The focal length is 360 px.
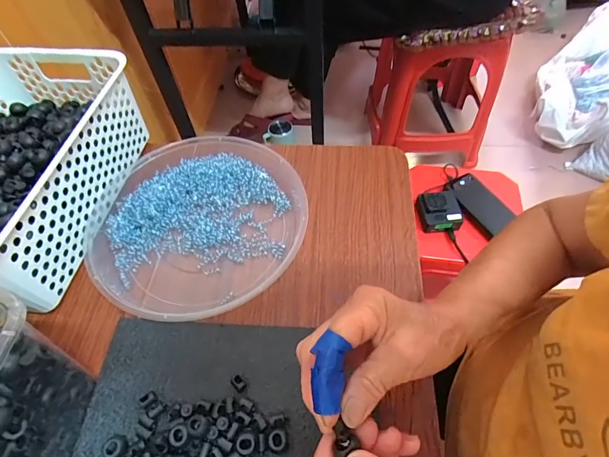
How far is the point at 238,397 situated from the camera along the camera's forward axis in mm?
311

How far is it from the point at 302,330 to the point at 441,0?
75.0 centimetres

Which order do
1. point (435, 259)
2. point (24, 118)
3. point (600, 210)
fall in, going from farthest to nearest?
point (435, 259), point (24, 118), point (600, 210)

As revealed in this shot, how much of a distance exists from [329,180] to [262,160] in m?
0.088

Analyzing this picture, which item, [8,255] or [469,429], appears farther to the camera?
[469,429]

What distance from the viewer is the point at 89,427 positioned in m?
0.305

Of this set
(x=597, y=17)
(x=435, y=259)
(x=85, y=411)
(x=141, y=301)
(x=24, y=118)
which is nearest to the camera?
(x=85, y=411)

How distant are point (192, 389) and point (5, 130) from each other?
1.193ft

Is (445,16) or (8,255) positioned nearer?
(8,255)

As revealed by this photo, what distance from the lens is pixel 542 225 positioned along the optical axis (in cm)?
33.6

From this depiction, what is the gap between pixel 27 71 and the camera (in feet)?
1.529

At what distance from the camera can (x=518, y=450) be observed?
0.286 m

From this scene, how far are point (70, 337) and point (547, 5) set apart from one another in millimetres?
1889

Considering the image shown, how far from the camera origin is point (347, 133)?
4.181ft

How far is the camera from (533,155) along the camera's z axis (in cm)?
116.1

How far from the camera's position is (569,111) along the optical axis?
1121 millimetres

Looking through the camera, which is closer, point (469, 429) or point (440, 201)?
point (469, 429)

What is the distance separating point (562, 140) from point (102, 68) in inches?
47.77

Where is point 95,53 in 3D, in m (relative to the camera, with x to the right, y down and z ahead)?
(-0.247, -0.207, 0.428)

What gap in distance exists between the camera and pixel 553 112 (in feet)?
3.479

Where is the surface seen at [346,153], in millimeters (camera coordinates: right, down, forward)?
(56, -99, 479)

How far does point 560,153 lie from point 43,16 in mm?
1370

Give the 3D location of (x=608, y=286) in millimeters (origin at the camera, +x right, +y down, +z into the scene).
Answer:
(205, 39, 243)
